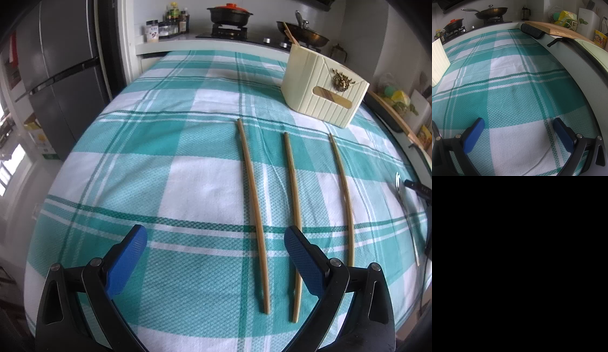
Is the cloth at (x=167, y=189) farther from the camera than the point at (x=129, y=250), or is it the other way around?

The cloth at (x=167, y=189), by depth.

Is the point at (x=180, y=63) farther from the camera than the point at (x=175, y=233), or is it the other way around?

The point at (x=180, y=63), by depth.

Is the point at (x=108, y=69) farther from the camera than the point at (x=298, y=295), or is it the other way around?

The point at (x=108, y=69), by depth.

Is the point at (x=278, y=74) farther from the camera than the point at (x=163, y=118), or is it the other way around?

The point at (x=278, y=74), by depth.

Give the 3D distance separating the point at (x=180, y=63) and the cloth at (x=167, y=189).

Straight line: 0.455 m.

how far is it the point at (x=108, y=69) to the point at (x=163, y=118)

About 0.620 m apart.

